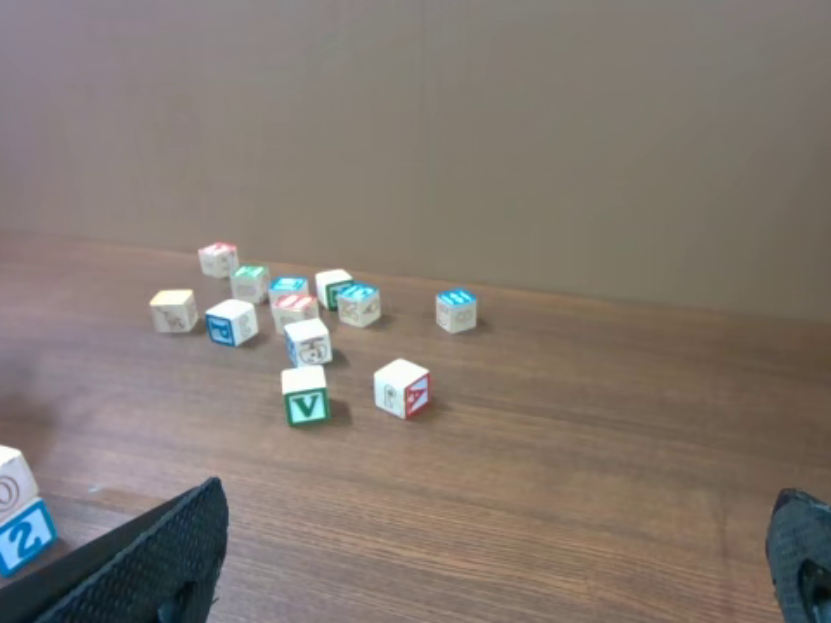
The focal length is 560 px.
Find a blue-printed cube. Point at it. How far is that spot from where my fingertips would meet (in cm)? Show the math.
Where the fingertips would meet: at (497, 515), depth ~ 9.5 cm
Blue-printed cube: at (232, 317), depth ~ 48.8 cm
Ahead = object depth - fingertip depth = 48.8 - 9.5 = 39.3 cm
Right of the fingertips ~ -23.1 cm
Down from the fingertips ~ -2.8 cm
Total distance = sqrt(ahead**2 + right**2 + down**2) = sqrt(39.3**2 + (-23.1)**2 + (-2.8)**2) = 45.7 cm
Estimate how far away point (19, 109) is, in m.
0.66
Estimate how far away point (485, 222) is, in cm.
60.4
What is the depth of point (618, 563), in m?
0.30
